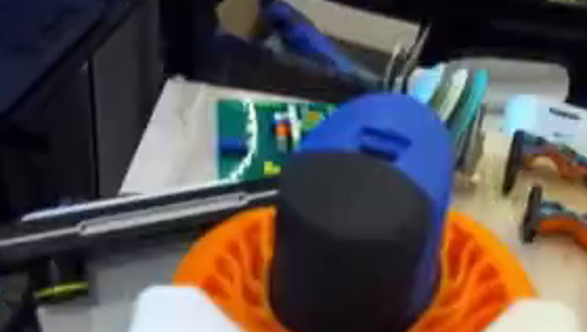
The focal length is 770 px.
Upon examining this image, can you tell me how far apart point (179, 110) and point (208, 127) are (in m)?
0.044

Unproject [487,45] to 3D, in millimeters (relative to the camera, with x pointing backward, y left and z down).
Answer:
(-2241, -575, -357)

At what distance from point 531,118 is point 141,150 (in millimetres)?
489

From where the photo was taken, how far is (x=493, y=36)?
2.215m

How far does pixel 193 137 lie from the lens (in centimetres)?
84.3

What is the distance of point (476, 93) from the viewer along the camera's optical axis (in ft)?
2.539

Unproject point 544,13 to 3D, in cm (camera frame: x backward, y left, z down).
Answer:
(-213.4, -70.9, -43.1)

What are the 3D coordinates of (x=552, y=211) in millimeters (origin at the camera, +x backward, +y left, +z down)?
(-774, -267, 47)

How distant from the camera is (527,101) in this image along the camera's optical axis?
99.7 cm

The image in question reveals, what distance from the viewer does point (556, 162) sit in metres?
0.856

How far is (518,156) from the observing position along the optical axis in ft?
2.772

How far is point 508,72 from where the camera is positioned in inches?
46.23

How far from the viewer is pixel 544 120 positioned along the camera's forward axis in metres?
0.964

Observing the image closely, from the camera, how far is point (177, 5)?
6.755 ft
